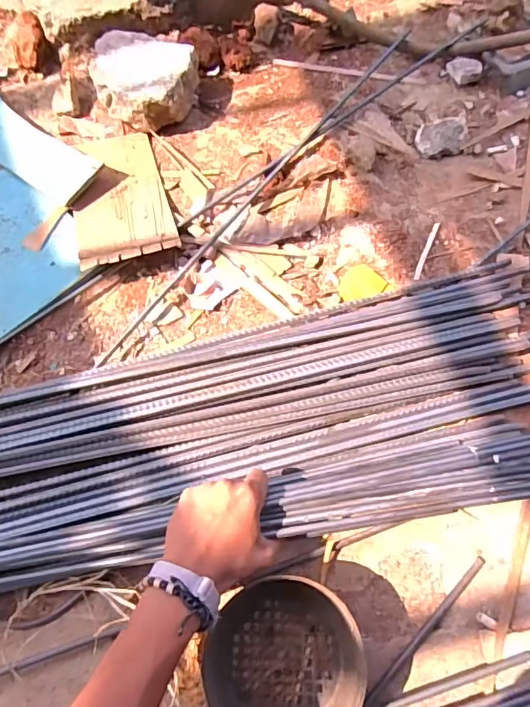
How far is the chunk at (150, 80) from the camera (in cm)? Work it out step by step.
Edge pixels: (89, 76), (199, 76)
True size ≈ 16.5 cm
Apparent size = 199 - 89 = 110 px
Focal length ≈ 480 px
Depth = focal length * true size / apparent size = 480 * 16.5 / 110 = 72.0 cm
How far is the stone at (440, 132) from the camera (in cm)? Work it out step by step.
Edge pixels: (414, 145), (467, 130)
True size ≈ 8.0 cm
Apparent size = sqrt((467 - 414)^2 + (145 - 130)^2) = 55 px
Depth = focal length * true size / apparent size = 480 * 8.0 / 55 = 69.8 cm
